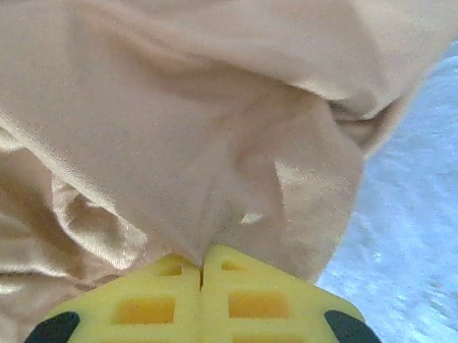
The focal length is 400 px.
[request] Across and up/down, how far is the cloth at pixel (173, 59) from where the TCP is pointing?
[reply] 0.008 m left and 0.037 m up to line up with the cloth at pixel (173, 59).
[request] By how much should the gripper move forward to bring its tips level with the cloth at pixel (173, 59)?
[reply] Looks like 0.046 m.
